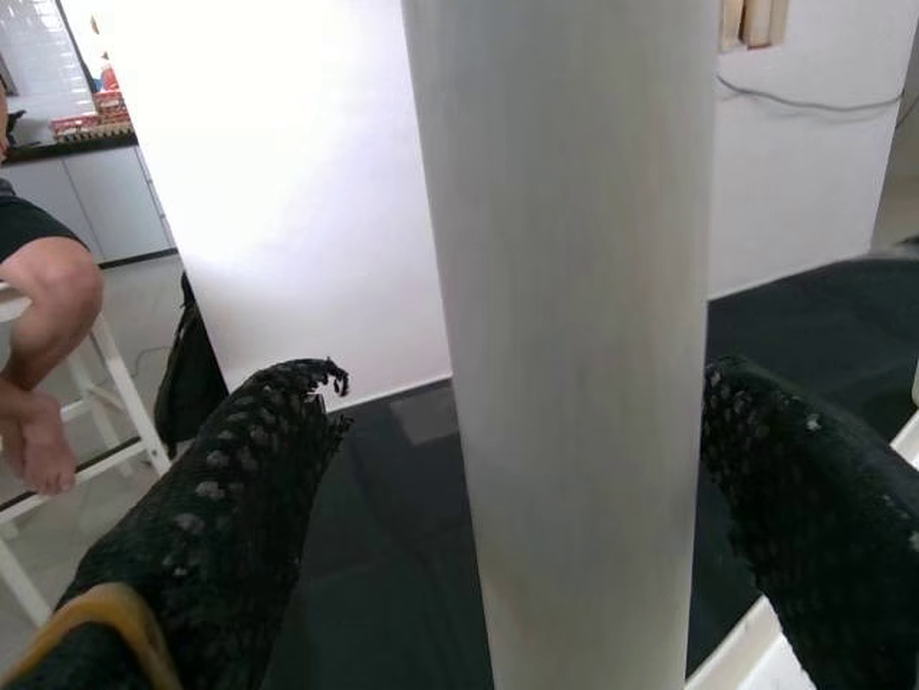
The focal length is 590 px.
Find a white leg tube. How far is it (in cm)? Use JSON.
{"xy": [566, 115], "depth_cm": 5.8}
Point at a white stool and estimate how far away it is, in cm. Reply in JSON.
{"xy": [132, 406], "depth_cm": 114.5}
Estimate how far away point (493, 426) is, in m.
0.076
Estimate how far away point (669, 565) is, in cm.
8.2
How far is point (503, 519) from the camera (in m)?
0.082
